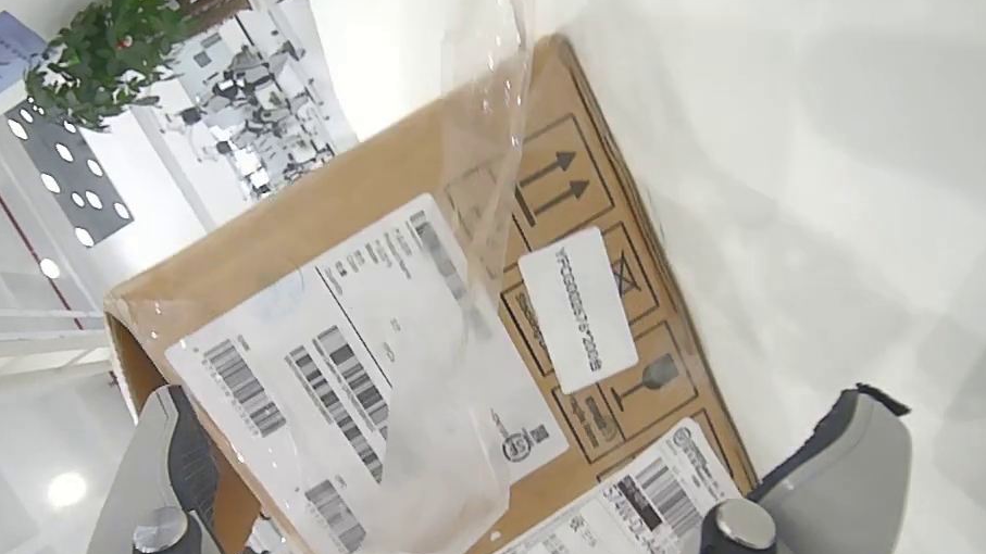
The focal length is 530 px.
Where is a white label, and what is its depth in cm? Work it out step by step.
Pixel: (569, 278)
Edges: (557, 242), (603, 378)
Size in the image = √((603 - 557)² + (378 - 242)²) = 144 px
Actual size ≈ 5.3 cm
Distance from the camera = focal length · actual size / size in the image = 530 · 5.3 / 144 = 19.5 cm
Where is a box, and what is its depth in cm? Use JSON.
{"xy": [574, 183], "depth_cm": 19.5}
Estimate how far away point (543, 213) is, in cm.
19.3
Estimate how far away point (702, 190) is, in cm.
18.0
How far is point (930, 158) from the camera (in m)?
0.111
